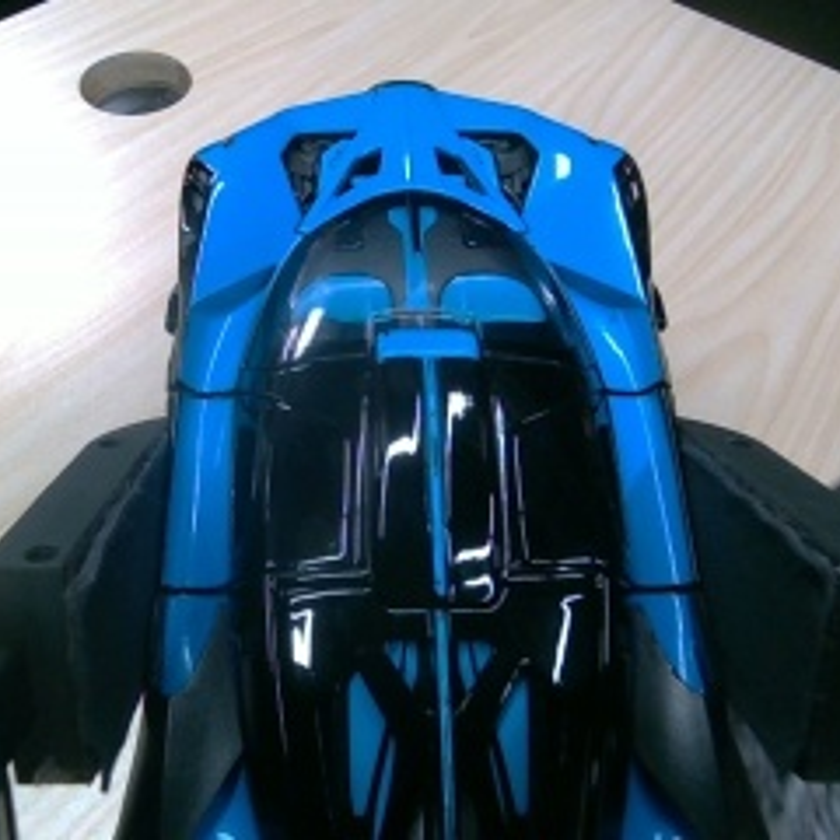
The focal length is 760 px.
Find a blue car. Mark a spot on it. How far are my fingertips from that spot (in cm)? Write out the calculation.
Where the fingertips would meet: pixel (408, 470), depth ≈ 11.4 cm
Blue car: pixel (428, 670), depth ≈ 7.5 cm
Ahead = object depth - fingertip depth = 7.5 - 11.4 = -3.9 cm
Right of the fingertips ≈ -0.1 cm
Down from the fingertips ≈ 1.7 cm
Straight-line distance = √(ahead² + right² + down²) = √((-3.9)² + (-0.1)² + 1.7²) = 4.3 cm
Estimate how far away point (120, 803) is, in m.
0.180
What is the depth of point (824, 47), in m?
0.426
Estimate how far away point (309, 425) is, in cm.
8.3
